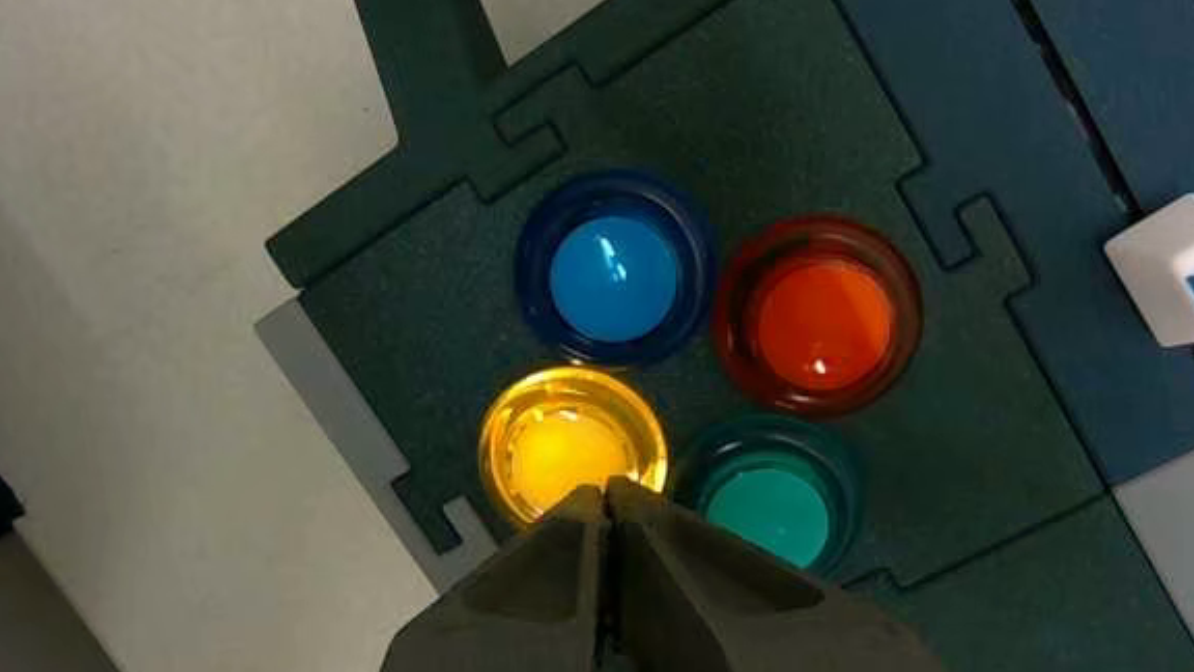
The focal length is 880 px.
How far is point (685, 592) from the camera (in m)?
0.093
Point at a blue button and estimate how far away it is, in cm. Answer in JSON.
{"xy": [612, 268], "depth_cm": 13.8}
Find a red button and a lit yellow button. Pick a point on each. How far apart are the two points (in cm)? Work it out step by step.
Red button: pixel (817, 316), depth ≈ 13.6 cm
Lit yellow button: pixel (569, 440), depth ≈ 14.8 cm
Difference across the image ≈ 4.3 cm
Depth difference = 14.8 - 13.6 = 1.2 cm
Total distance = √(difference across the image² + depth difference²) = √(4.3² + 1.2²) = 4.5 cm
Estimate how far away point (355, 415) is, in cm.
15.9
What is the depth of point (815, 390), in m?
0.140
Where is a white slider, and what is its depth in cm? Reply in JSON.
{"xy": [1190, 268], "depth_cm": 12.1}
